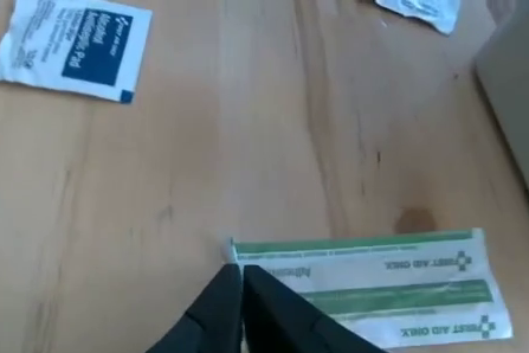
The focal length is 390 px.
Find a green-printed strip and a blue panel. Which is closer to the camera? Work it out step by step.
Green-printed strip: pixel (380, 284), depth ≈ 11.9 cm
Blue panel: pixel (98, 51), depth ≈ 14.4 cm
Depths: 11.9 < 14.4
Closer to the camera: green-printed strip
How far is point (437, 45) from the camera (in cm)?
17.5
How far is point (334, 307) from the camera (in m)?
0.116
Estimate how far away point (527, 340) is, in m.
0.121
